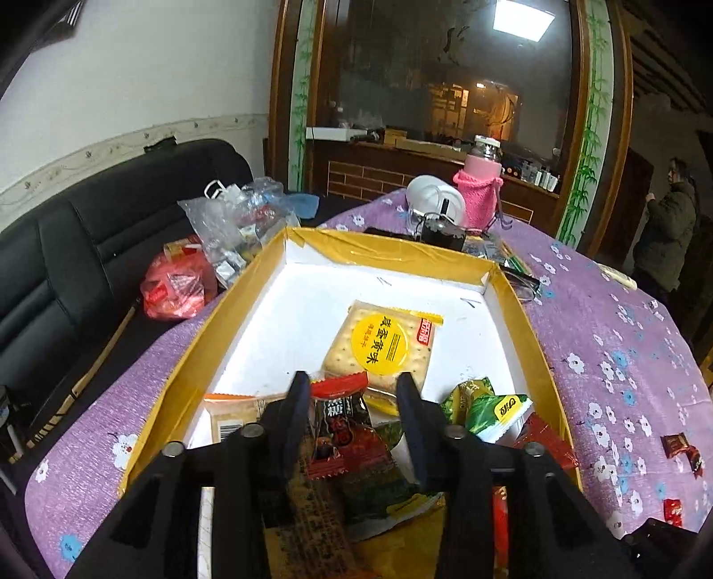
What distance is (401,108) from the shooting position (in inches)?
43.24

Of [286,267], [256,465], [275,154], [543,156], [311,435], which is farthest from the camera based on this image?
[275,154]

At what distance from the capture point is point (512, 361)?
0.20 meters

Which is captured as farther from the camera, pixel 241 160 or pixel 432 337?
pixel 241 160

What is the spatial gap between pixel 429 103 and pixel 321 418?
1449 millimetres

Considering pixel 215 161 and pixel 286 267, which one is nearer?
pixel 286 267

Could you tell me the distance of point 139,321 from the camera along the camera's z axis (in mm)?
650

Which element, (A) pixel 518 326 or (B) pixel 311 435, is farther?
(A) pixel 518 326

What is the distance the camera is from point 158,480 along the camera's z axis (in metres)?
0.05

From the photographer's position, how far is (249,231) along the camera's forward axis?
3.018 feet

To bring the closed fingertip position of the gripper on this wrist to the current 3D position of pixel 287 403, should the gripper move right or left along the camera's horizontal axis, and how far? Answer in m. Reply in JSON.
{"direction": "left", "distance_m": 0.023}

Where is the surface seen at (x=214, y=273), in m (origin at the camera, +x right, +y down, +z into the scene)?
(-0.424, -0.106, 0.763)

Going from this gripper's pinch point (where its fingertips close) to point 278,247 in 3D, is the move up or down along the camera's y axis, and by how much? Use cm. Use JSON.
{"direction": "up", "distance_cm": 9.4}

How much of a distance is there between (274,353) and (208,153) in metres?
1.20

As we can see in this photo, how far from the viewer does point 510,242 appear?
45.1 centimetres

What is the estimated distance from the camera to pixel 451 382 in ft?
0.63

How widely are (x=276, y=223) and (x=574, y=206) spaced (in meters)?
1.39

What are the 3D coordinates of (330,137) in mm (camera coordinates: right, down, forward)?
(-101, -787, 1092)

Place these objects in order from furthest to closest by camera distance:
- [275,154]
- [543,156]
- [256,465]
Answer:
[275,154]
[543,156]
[256,465]

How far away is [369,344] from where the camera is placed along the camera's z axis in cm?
18.9

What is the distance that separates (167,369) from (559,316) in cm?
43.0

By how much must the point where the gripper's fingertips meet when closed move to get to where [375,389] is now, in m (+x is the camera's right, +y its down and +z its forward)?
(0.015, 0.016, 0.033)

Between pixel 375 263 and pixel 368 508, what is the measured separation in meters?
0.23

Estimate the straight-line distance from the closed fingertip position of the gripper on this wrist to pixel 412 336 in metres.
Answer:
0.08

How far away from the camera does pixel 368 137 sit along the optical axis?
1.16 meters

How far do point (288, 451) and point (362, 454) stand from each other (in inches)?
2.23

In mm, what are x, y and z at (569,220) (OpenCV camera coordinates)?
(1090, -436, 998)
